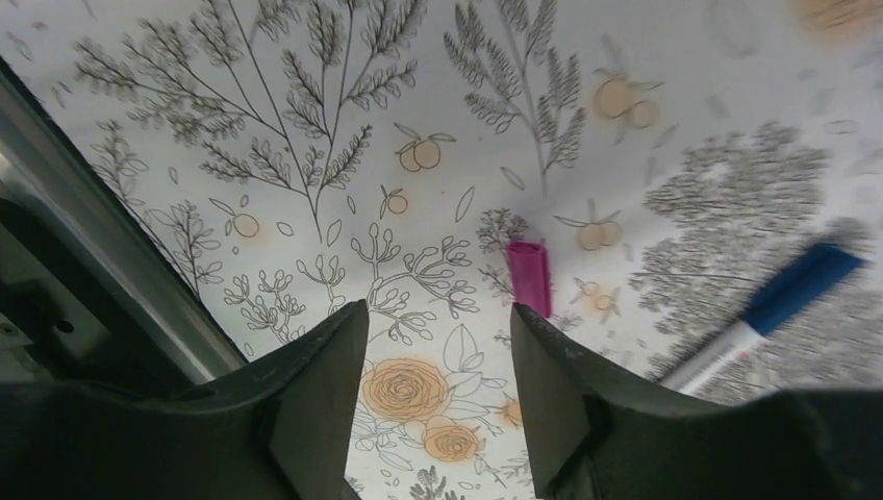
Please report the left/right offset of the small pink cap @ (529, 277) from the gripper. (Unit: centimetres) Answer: 3.4 centimetres right
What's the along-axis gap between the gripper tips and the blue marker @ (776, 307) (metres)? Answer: about 0.010 metres
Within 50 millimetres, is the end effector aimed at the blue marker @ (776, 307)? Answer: no
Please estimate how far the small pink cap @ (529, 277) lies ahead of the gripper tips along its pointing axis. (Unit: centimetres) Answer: about 1.8 centimetres
